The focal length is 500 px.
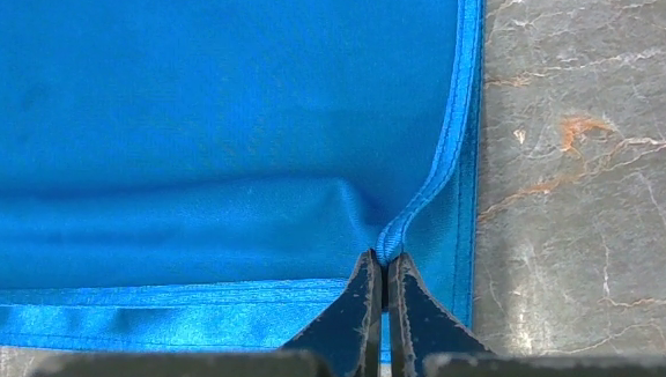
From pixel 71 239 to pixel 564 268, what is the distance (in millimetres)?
192

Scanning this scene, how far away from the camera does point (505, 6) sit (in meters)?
0.18

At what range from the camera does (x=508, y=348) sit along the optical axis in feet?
0.56

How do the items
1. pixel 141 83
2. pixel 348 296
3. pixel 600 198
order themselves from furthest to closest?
1. pixel 141 83
2. pixel 600 198
3. pixel 348 296

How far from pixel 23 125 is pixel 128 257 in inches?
2.95

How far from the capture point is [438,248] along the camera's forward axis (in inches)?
6.92

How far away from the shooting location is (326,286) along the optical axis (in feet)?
0.62

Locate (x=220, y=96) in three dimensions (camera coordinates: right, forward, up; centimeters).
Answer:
(-4.3, 20.5, 3.6)

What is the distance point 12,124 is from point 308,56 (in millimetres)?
131

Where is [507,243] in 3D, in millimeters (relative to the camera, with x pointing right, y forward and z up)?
(63, 174, -20)

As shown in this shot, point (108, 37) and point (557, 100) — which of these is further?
point (108, 37)

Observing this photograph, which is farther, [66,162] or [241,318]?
[66,162]

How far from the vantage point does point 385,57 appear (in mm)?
188

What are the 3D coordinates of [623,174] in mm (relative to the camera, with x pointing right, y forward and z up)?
(103, 166, 5)

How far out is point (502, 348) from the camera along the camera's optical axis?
17.1cm

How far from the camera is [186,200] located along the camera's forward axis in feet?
0.66

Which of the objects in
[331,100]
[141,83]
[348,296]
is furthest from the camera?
[141,83]

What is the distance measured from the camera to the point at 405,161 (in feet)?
0.60

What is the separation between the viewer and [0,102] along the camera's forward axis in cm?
23.0

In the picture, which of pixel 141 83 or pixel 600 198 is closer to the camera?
pixel 600 198

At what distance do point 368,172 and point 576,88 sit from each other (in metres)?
0.08

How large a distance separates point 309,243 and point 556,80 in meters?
0.11

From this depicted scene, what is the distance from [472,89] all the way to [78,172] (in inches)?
6.38
